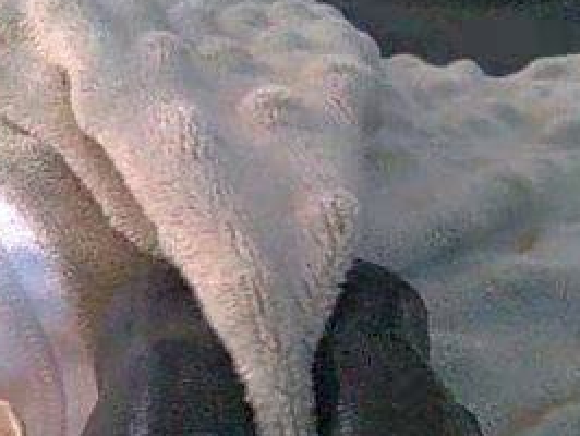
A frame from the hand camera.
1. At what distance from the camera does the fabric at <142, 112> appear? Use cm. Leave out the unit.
9.7
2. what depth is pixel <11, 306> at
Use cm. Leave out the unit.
10.2
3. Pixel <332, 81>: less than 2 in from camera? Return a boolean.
False
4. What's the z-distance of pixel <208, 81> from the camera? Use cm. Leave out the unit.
11.3
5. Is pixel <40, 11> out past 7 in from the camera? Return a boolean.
False
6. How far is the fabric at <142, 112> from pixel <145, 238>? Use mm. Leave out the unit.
15
